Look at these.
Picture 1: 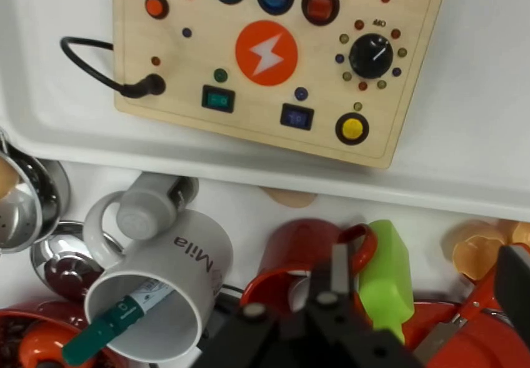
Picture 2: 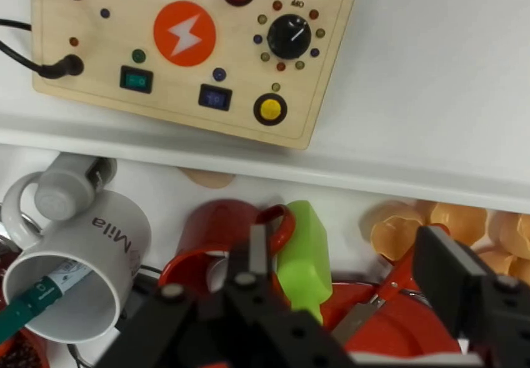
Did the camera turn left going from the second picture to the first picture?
Yes.
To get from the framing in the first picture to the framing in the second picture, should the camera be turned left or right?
Right.
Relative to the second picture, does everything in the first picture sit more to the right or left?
Right.
